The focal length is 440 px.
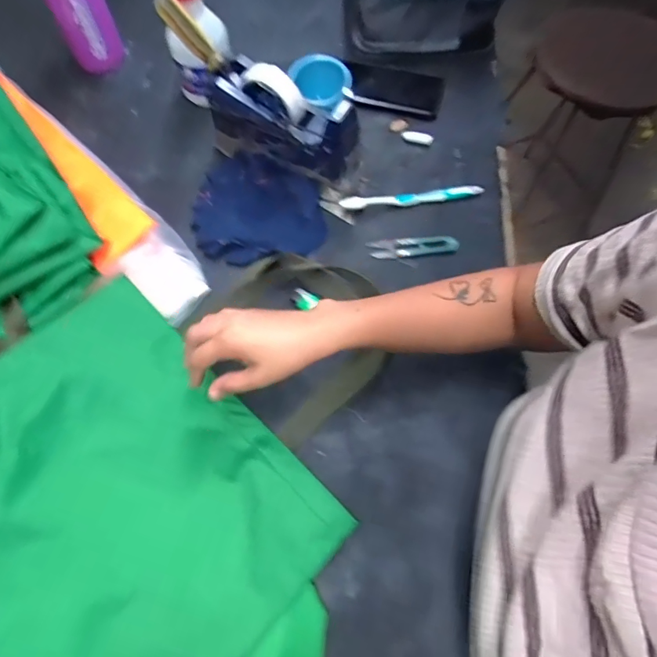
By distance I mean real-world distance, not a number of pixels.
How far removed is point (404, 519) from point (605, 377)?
0.865ft

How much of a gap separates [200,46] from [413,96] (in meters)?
0.304

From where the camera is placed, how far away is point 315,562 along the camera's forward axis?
0.411m

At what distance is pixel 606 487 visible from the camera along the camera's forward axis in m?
0.220

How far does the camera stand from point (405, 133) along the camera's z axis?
628 mm

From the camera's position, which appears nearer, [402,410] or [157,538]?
[157,538]

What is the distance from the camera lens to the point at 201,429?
0.459 meters

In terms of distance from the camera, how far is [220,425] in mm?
464

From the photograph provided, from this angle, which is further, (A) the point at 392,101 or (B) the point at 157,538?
(A) the point at 392,101

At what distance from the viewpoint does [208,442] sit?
45.6cm

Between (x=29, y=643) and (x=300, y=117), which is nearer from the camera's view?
(x=29, y=643)

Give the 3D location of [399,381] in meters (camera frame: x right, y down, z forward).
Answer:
(0.077, 0.059, 0.499)

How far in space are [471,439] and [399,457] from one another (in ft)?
0.246

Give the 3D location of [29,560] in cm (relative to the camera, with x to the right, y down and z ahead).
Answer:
(-26.5, 20.6, 36.9)

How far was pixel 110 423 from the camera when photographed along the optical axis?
0.444m

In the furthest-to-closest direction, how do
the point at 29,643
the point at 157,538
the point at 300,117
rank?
the point at 300,117 → the point at 157,538 → the point at 29,643

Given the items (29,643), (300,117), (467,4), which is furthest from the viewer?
(467,4)

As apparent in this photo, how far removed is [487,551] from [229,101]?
0.530m

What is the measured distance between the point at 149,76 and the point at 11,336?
0.470 meters

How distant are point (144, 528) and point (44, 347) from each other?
222mm

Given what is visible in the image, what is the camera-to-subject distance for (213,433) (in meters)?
0.460

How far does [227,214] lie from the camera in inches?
22.25

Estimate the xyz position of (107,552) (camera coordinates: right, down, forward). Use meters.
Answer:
(-0.203, 0.206, 0.389)
